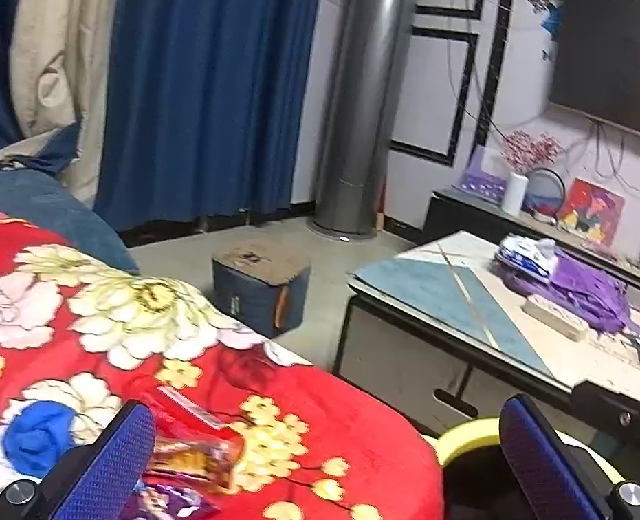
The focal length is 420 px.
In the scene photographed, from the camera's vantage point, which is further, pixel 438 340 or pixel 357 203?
pixel 357 203

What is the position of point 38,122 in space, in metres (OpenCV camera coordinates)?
(-1.006, -0.512, 1.220)

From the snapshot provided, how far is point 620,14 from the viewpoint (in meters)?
1.426

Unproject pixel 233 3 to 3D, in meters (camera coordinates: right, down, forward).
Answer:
(-0.404, -1.219, 1.707)

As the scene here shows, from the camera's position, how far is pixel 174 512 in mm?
180

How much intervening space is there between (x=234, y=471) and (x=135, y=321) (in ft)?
0.576

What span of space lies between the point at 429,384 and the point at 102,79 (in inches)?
63.57

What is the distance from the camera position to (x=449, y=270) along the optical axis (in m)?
1.053

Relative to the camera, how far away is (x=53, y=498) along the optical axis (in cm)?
5.9

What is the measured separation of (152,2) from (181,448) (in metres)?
1.803

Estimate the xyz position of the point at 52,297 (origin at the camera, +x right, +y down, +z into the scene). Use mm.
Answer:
(-262, 32, 354)

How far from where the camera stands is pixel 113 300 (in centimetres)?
36.4

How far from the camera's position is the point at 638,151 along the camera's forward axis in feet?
5.234

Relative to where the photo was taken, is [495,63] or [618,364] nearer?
[618,364]

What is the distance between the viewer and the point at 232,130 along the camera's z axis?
2015 millimetres

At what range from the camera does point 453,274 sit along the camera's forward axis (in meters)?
1.023

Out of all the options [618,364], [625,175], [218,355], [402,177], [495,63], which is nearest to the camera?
[218,355]

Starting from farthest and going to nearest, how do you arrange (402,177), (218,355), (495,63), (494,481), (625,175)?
(402,177), (495,63), (625,175), (494,481), (218,355)

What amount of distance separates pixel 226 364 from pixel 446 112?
231.0 cm

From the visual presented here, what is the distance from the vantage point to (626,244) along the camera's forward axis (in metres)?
1.709

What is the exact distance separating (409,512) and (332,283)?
65.27 inches

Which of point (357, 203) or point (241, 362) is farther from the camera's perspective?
point (357, 203)

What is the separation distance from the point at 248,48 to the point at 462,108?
3.966ft
